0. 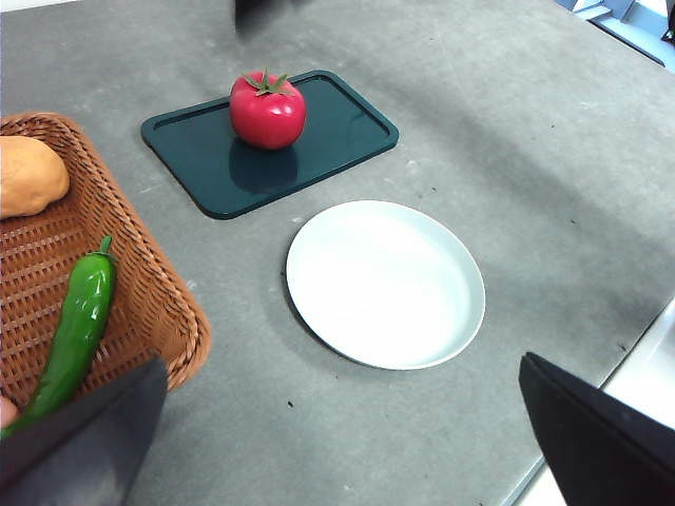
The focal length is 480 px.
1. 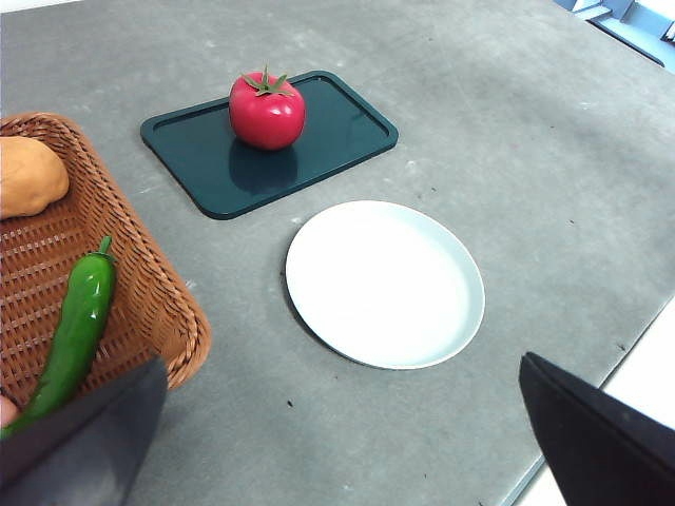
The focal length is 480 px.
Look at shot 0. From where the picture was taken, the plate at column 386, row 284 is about 45.5 cm away.
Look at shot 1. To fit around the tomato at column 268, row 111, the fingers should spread 8.0 cm.
